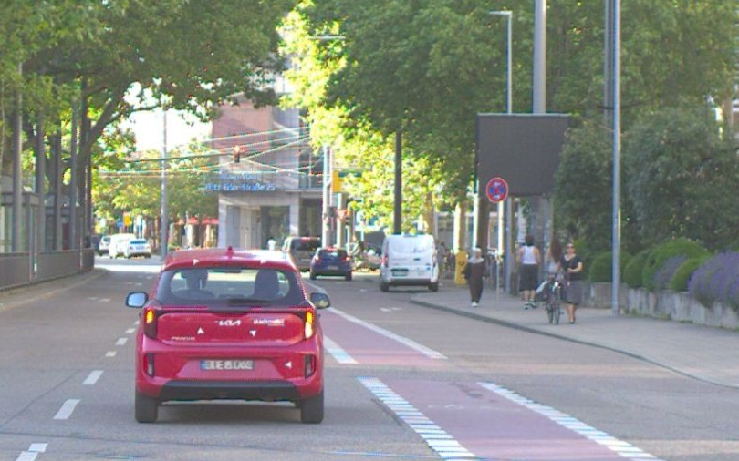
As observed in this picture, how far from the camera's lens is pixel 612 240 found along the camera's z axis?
255ft

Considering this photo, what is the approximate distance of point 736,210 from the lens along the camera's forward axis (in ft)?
218

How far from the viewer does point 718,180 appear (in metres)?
66.4

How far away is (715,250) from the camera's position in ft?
214

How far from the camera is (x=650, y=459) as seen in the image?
23.5 m

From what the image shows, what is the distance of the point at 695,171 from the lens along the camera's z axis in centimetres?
6586

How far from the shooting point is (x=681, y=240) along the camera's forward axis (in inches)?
2686

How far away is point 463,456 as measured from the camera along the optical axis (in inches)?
911

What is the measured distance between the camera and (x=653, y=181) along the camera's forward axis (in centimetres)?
7722
